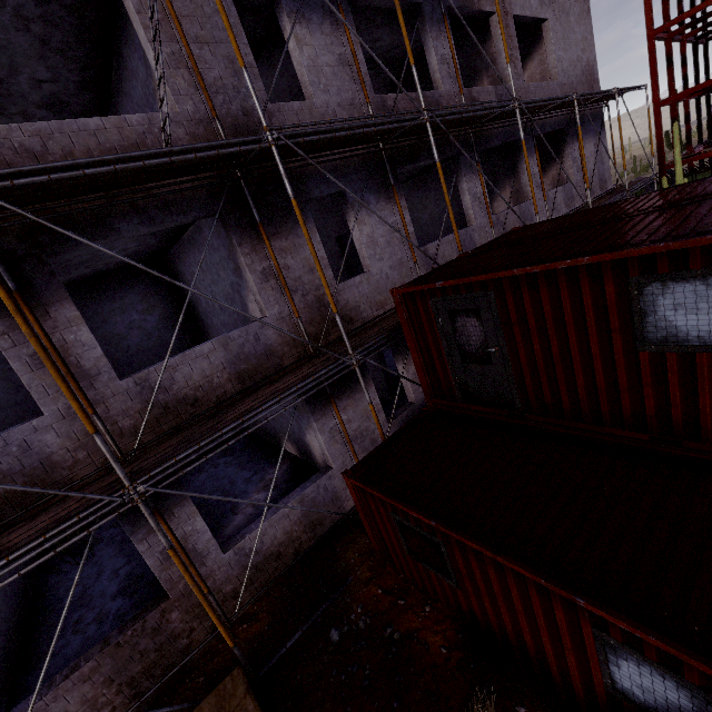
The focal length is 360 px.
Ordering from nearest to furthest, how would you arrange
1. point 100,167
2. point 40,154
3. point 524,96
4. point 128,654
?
1. point 100,167
2. point 40,154
3. point 128,654
4. point 524,96

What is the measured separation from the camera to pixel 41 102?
912 centimetres

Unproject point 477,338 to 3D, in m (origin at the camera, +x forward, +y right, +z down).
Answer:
(6.04, 2.07, -0.29)

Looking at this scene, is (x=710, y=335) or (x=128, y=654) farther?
(x=128, y=654)

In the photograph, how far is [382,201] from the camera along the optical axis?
30.8 feet

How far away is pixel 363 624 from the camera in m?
5.97

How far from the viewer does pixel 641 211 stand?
568 cm

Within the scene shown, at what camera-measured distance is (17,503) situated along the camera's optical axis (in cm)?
534

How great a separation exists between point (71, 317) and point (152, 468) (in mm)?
2791

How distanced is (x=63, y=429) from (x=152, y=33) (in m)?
6.35

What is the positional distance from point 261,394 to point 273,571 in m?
4.25

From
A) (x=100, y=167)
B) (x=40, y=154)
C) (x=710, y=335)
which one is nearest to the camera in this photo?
(x=710, y=335)

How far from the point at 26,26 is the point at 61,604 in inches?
513

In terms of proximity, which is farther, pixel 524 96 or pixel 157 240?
pixel 524 96

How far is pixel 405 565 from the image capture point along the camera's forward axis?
6223 mm

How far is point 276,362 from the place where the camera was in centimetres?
775

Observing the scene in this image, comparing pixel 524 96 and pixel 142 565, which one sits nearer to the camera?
pixel 142 565

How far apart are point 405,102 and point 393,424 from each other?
8846mm

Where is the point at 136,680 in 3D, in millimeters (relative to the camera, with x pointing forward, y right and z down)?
(6348, -3918, 5782)

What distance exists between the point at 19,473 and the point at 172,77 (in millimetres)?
7069

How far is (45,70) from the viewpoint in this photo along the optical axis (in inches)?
320

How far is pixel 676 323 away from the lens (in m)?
3.93

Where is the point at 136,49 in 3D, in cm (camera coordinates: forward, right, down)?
(747, -461, -643)
